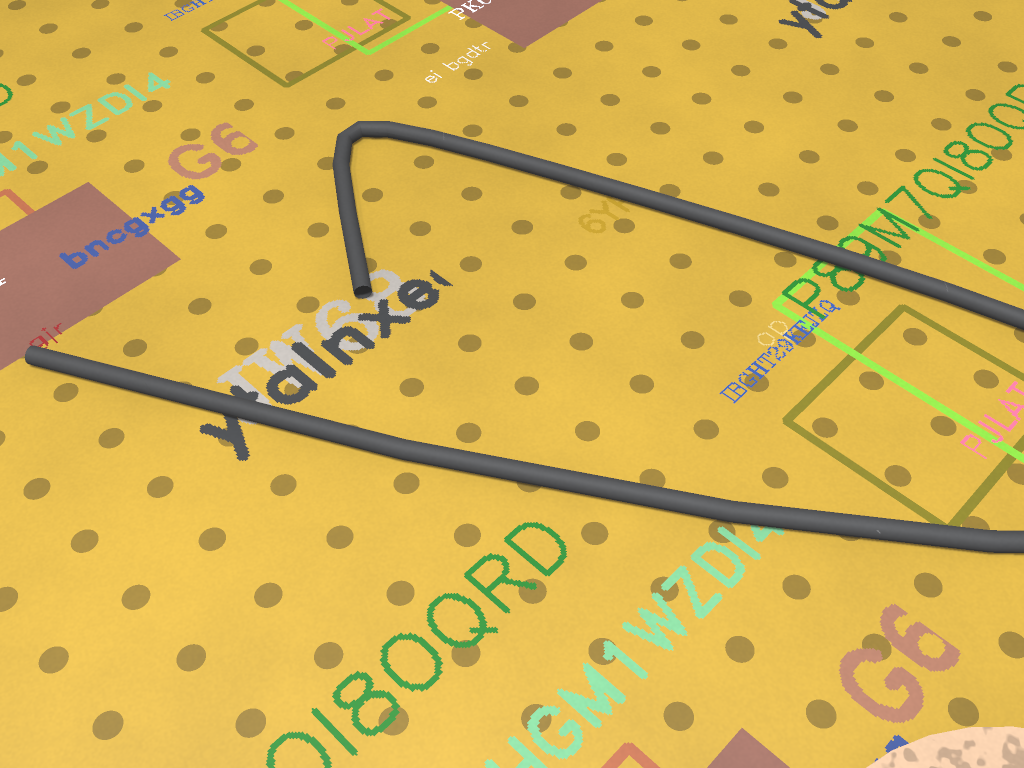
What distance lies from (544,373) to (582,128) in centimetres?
8.7

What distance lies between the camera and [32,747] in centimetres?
19.9

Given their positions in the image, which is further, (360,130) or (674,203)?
(360,130)

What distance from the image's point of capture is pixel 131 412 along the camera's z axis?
24.6cm

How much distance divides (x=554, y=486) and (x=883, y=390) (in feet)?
0.256

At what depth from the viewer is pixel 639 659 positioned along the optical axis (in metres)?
0.209

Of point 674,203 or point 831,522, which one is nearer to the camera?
point 831,522

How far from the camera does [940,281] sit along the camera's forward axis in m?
0.263

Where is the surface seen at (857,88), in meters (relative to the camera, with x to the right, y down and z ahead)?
(0.097, -0.083, 0.317)

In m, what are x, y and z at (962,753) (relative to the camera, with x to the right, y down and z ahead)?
(0.077, 0.063, 0.193)

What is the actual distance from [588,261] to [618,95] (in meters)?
0.067

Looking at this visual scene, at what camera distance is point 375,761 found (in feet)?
0.646

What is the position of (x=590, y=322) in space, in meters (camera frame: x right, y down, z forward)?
(0.018, -0.014, 0.262)

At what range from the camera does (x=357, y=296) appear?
267 millimetres

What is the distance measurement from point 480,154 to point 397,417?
0.086m

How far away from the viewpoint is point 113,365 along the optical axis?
0.821 ft

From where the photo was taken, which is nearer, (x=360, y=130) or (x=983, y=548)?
(x=983, y=548)

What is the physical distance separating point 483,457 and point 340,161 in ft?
0.334

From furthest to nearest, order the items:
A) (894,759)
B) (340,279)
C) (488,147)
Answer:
(488,147) > (340,279) > (894,759)

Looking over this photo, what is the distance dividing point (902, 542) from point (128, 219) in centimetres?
19.9

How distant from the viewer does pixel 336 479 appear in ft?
0.770

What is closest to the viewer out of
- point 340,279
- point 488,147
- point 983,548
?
point 983,548

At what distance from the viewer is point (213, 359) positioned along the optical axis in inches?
10.06
